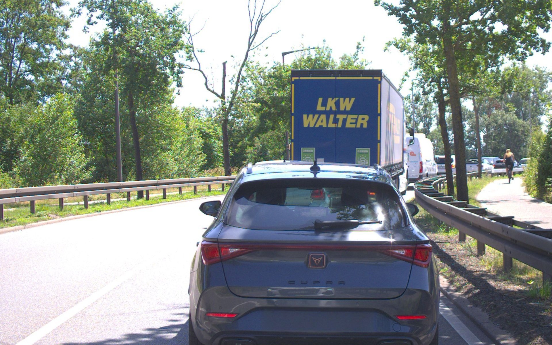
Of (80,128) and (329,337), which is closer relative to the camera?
(329,337)

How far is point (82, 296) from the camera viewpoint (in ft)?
34.4

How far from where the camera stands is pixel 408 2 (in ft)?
74.7

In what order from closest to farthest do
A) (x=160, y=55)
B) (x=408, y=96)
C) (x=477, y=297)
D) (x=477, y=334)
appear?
1. (x=477, y=334)
2. (x=477, y=297)
3. (x=160, y=55)
4. (x=408, y=96)

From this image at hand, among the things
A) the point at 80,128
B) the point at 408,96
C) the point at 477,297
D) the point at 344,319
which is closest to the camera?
the point at 344,319

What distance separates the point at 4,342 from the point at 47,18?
52409mm

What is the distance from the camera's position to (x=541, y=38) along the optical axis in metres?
21.5

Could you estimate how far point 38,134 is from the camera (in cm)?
4440

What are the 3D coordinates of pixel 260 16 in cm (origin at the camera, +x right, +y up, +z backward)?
(-65, 708, -4602)

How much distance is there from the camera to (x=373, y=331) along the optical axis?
585cm

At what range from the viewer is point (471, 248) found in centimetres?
1463

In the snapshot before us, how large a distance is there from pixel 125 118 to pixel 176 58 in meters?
7.31

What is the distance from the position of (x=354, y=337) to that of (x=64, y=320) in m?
4.00

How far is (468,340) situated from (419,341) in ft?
8.10

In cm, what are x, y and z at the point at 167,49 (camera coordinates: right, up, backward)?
(-363, 404, -3364)

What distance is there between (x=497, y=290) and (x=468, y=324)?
3.90ft

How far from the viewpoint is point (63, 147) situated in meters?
43.9

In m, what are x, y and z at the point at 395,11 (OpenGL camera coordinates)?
(2.78, 3.58, -22.62)

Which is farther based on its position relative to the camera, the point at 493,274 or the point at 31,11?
the point at 31,11

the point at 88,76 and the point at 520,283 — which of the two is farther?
the point at 88,76

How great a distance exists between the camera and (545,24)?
2159cm

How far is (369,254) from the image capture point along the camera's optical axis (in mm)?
5897

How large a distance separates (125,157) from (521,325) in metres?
40.4
